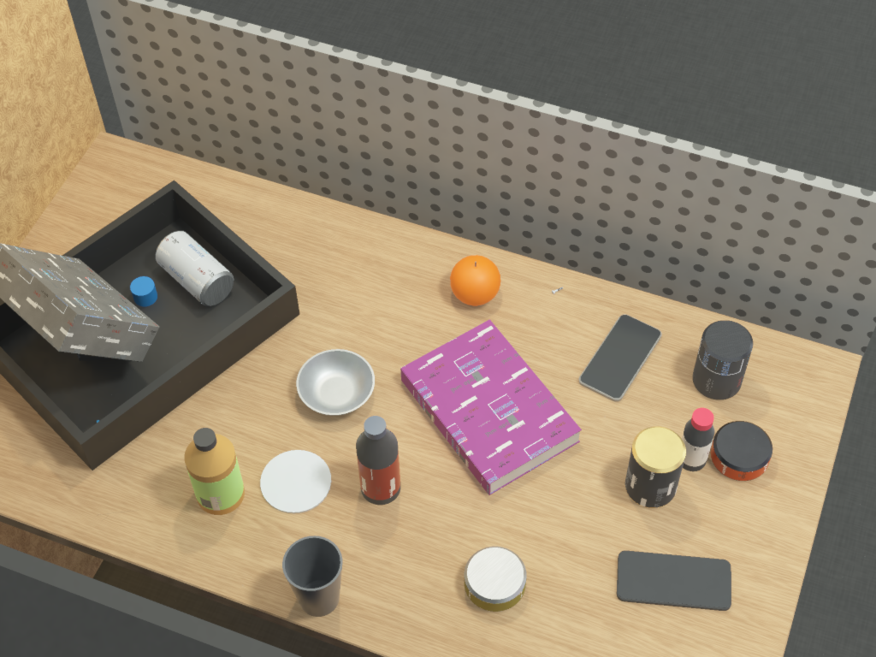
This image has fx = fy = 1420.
How much distance separates the camera from the can at (194, 268)? [feet]
=> 7.2ft
Could you estimate how far the bowl at (335, 381) is from the camera? [feet]
=> 7.0ft
How far does the camera sit from the point at (520, 472)? [feet]
=> 6.7ft
How far away does the bottle at (378, 462) sit from the point where this was shot? [feet]
=> 6.3ft
Distance between the bottle at (378, 462) and the can at (194, 268) please
[feet]
=> 1.6ft
